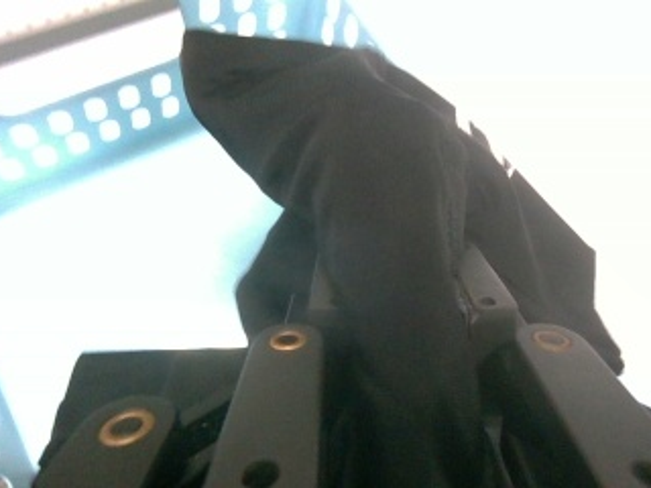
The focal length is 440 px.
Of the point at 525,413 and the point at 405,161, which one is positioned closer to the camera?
the point at 525,413

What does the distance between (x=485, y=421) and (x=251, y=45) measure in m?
0.109

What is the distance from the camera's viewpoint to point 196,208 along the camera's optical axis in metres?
0.226

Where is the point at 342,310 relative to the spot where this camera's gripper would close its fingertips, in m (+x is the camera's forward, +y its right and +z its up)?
(-0.031, -0.013, -0.005)

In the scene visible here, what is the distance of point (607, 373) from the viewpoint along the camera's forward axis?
0.060m

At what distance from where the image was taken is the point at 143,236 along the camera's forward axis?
220 mm

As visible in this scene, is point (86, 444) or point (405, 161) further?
point (405, 161)

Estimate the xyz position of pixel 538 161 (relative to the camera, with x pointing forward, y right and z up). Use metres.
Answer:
(0.265, 0.132, 0.051)

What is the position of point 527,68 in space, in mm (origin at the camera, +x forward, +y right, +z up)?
(285, 135, 117)

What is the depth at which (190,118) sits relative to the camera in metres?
0.230

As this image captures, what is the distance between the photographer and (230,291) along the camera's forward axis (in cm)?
21.5

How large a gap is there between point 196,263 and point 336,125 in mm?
141

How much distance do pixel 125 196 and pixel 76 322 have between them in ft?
0.208

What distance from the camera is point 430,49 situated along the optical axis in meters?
0.278

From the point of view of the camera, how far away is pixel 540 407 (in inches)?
2.33

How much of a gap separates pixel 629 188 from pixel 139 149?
0.291m

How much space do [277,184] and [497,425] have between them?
0.074 metres

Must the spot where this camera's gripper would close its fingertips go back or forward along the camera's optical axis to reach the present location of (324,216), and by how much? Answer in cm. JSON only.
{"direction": "back", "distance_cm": 2.2}

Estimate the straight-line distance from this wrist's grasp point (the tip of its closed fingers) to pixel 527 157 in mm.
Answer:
197

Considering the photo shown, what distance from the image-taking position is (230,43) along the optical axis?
4.93 inches

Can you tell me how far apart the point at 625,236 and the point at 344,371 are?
0.840 ft

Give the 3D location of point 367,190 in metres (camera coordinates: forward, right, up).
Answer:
(0.089, 0.009, 0.011)

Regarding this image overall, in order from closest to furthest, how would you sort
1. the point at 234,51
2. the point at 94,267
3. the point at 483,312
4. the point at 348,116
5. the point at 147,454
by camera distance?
the point at 147,454
the point at 483,312
the point at 348,116
the point at 234,51
the point at 94,267

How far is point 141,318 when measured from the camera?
0.209 m

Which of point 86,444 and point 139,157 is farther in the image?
point 139,157

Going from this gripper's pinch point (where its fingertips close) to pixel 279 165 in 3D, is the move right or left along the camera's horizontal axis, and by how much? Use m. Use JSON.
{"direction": "left", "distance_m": 0.028}

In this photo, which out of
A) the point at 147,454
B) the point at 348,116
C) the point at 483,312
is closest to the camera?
the point at 147,454
